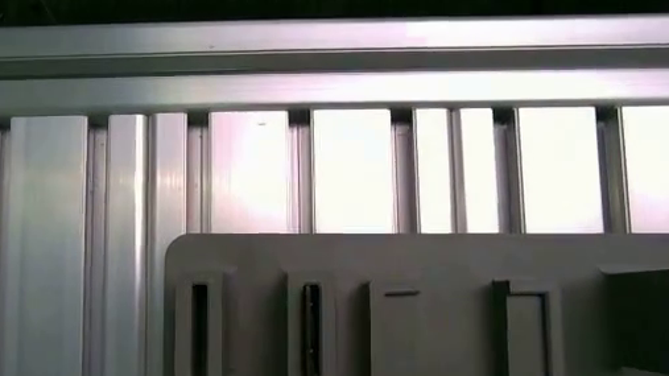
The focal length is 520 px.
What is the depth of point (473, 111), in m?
0.202
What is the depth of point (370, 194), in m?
0.199
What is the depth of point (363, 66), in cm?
20.3
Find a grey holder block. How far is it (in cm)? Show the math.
Location: (532, 358)
Edge pixels: (506, 369), (562, 364)
Size in the image = sqrt((562 - 506)^2 + (369 - 364)^2) = 56 px
Actual size ≈ 1.8 cm
Distance = focal length * actual size / size in the image = 520 * 1.8 / 56 = 16.7 cm
